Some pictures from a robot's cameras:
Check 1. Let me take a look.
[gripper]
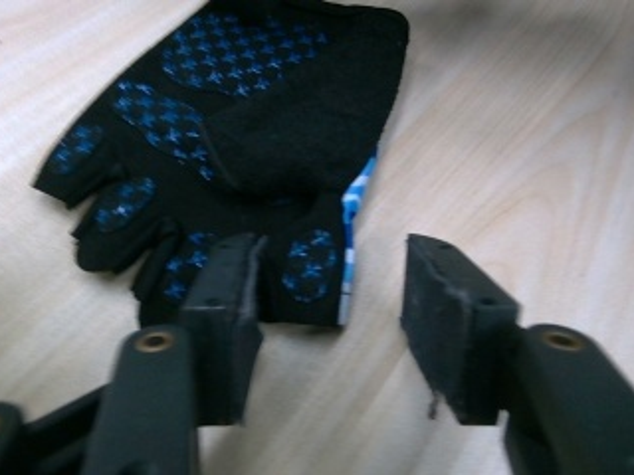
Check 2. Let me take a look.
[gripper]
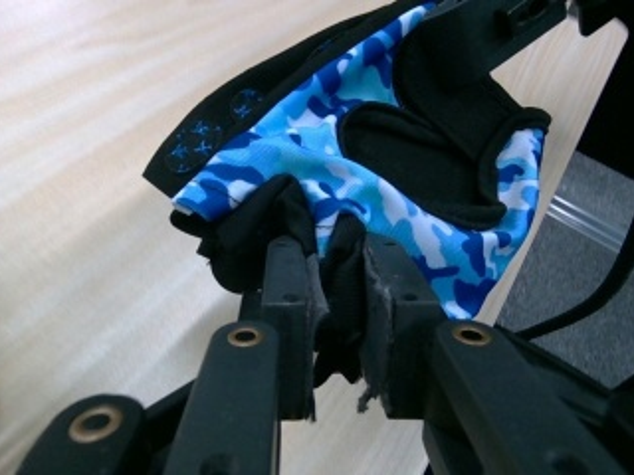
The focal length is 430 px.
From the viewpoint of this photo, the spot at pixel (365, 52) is 4.1 inches away.
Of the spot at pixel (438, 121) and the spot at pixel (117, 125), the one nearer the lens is the spot at pixel (438, 121).
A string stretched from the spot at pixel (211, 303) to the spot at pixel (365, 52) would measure 4.2 inches.
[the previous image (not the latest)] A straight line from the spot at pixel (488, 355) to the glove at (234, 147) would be 3.2 inches long.
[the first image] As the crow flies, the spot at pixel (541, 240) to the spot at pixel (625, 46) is 4.0 inches.
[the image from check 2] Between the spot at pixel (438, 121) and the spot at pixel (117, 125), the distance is 6.4 inches.
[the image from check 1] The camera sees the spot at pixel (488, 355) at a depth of 2.7 inches.
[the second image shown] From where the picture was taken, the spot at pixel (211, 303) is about 6.5 inches away.
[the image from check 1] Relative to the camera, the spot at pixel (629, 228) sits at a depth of 5.2 inches.
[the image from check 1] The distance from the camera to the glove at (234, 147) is 4.6 inches.
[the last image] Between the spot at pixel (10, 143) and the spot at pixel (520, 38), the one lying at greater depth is the spot at pixel (10, 143).
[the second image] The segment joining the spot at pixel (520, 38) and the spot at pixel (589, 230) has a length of 48.6 inches.
